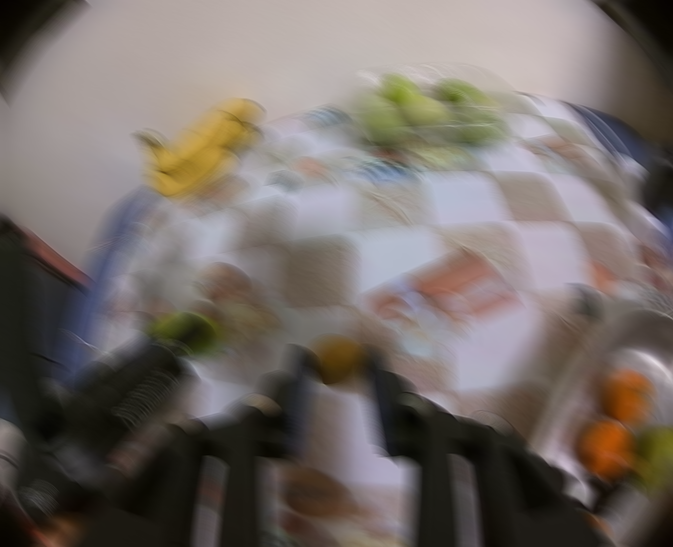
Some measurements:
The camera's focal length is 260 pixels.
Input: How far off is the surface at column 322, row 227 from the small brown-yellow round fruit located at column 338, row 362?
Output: 0.140 m
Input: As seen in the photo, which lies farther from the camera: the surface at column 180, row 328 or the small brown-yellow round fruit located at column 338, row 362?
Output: The surface at column 180, row 328
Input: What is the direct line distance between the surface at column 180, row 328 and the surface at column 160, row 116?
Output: 0.438 m
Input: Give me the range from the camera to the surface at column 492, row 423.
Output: 0.062 m
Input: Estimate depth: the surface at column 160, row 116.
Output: 0.310 m
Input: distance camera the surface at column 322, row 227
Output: 0.223 m
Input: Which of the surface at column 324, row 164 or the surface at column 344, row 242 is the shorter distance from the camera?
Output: The surface at column 344, row 242
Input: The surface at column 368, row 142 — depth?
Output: 0.258 m
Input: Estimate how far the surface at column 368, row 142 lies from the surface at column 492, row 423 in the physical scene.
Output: 0.287 m
